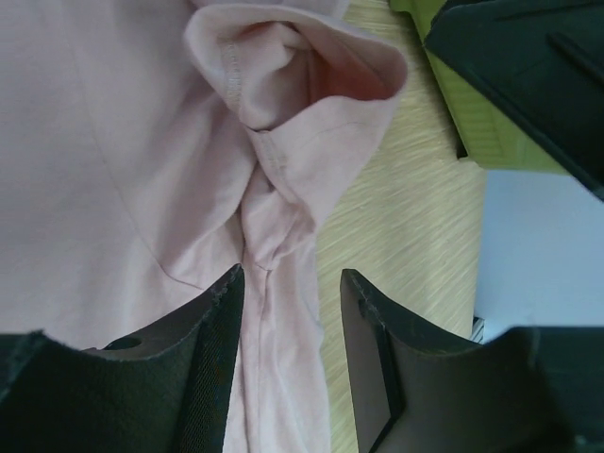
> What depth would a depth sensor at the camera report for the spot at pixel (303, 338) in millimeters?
301
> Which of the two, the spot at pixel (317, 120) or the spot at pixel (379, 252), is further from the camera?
spot at pixel (379, 252)
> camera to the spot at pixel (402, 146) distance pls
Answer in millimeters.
392
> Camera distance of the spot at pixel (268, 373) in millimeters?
279
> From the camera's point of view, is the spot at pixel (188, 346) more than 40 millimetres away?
Yes
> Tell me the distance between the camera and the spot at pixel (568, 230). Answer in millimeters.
591
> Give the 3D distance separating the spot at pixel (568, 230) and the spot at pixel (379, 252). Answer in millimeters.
398
